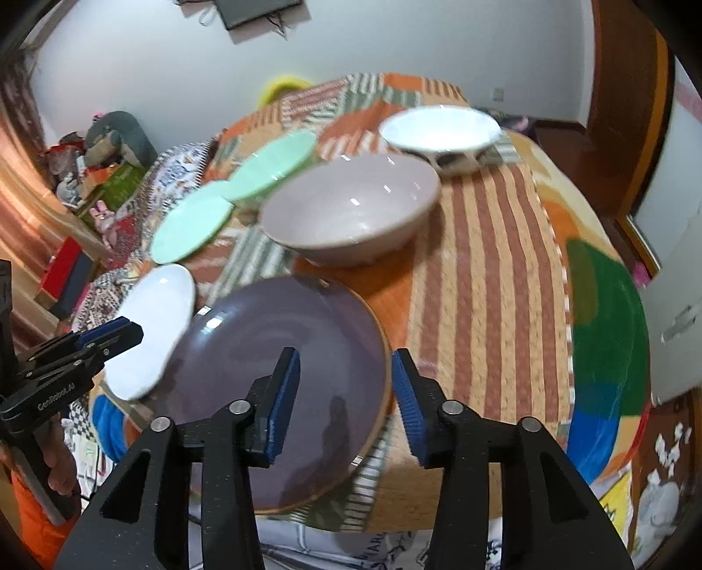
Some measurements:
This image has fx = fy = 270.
Input: What margin of depth does the mauve bowl at (351,211) have over the purple plate at (322,358)?
Output: About 8.2 cm.
Input: What margin of depth does point (198,219) have over the tabletop at (483,272)?
Output: About 21.2 cm.
Input: What margin of depth does point (155,133) have over point (460,411)?
Output: About 108.8 cm.
Input: What margin of depth does point (283,187) have over point (479,219)?
Output: About 4.0 cm.
Input: The purple plate at (322,358) is how far from the tabletop at (483,272)?
Output: About 13.8 cm.
